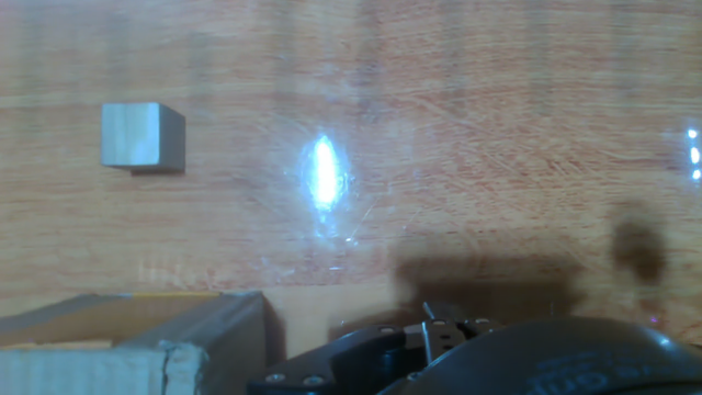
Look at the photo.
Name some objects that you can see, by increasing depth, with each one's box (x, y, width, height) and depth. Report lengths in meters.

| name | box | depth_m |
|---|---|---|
| gray cardboard box | [0, 292, 265, 103] | 0.155 |
| silver metal cube | [101, 103, 84, 69] | 0.236 |

